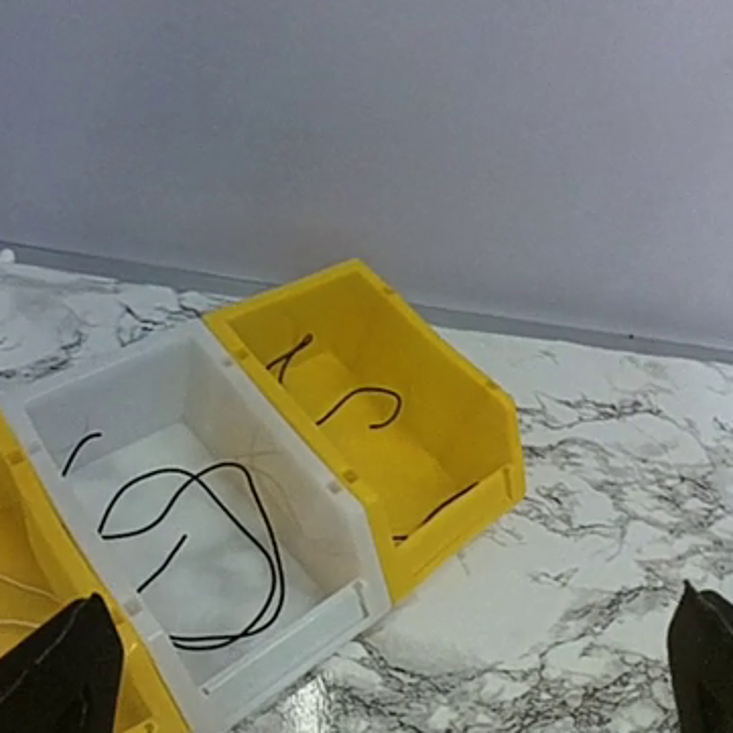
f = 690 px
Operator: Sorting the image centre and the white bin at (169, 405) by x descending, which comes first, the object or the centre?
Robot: The centre.
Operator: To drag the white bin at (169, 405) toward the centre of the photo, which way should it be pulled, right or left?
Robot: Right.
